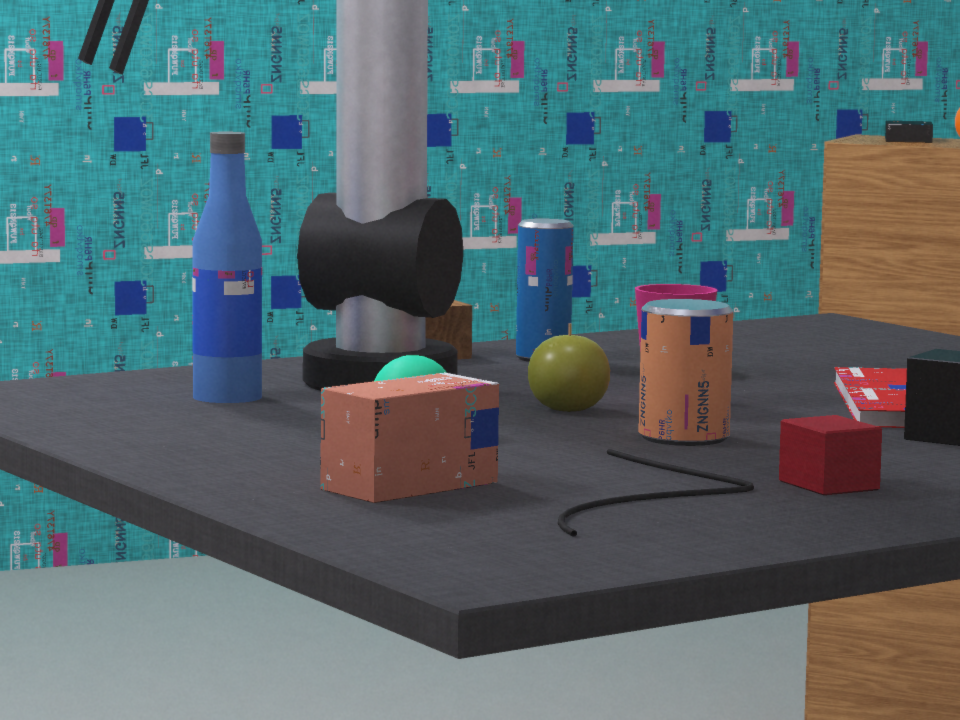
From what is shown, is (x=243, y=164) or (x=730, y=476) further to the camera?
(x=243, y=164)

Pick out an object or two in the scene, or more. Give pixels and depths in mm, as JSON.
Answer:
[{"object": "can", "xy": [543, 282], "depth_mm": 2554}, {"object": "block", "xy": [830, 454], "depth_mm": 1959}]

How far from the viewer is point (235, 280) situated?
2303mm

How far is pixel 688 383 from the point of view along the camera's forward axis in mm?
2140

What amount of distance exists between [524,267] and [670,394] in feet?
1.464

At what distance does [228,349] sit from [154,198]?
128.01 inches

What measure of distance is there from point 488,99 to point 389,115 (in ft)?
11.262

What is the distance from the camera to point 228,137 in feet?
7.539

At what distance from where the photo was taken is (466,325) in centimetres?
258.1

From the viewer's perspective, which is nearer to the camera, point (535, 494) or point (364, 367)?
point (535, 494)

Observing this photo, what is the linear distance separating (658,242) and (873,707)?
1.972 m

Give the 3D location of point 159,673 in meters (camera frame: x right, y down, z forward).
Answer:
(-0.568, 0.555, 4.753)

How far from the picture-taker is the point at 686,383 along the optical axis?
214.0 cm

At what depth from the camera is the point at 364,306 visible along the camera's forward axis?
238.0cm

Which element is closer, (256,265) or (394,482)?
(394,482)

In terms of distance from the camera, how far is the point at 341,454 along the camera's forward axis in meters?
1.933

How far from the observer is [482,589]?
166.1 cm

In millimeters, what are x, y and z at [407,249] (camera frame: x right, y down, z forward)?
(-63, -97, 2345)
